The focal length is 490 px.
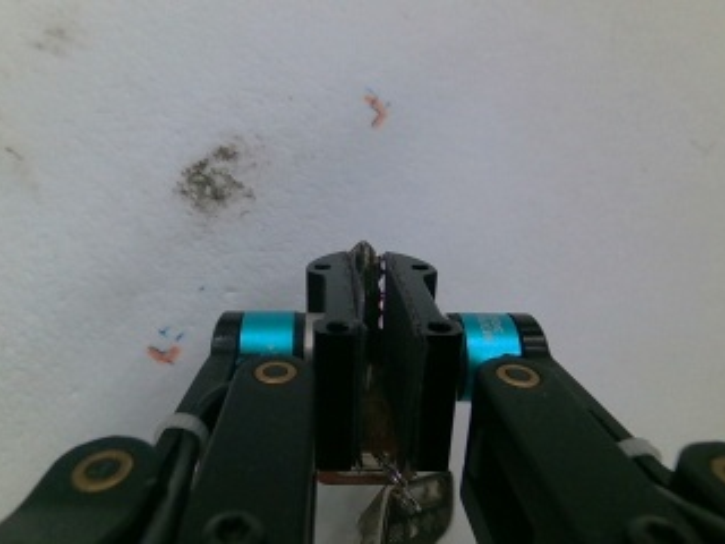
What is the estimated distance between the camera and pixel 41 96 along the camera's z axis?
0.148 metres

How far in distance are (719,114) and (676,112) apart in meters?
0.014

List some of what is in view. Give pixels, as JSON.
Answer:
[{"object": "keys", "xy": [368, 273]}]

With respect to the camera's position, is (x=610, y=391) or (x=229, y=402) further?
(x=610, y=391)

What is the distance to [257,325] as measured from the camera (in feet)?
0.285

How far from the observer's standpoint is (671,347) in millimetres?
153

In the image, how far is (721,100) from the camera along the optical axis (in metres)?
0.169

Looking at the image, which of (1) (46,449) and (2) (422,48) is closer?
(1) (46,449)

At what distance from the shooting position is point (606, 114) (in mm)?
164

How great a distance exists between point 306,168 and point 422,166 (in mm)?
36

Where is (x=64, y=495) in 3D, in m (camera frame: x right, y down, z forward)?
(-0.032, 0.024, 0.050)

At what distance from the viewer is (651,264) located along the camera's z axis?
15.7 cm

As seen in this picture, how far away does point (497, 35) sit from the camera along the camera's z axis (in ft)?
0.544

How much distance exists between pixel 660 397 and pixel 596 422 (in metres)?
0.104

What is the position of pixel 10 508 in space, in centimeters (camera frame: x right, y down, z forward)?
(-9.7, 6.5, 12.6)

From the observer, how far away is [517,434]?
0.062m

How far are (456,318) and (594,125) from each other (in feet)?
0.352

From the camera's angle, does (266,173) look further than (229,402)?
Yes
